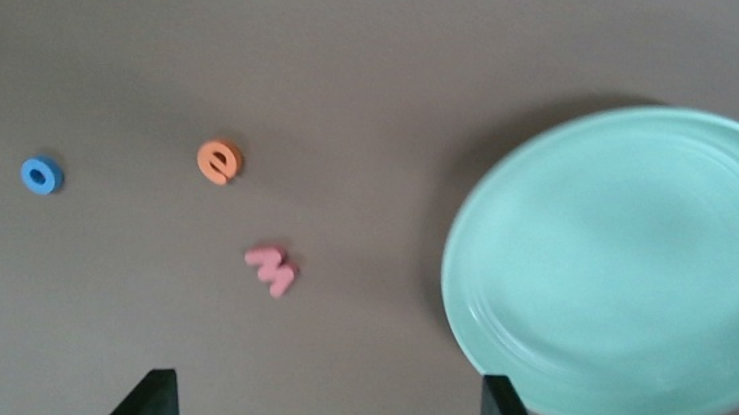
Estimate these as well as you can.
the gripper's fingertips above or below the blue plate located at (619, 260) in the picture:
Below.
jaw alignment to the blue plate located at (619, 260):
156mm right / 8mm up.
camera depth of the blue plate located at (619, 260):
296mm.
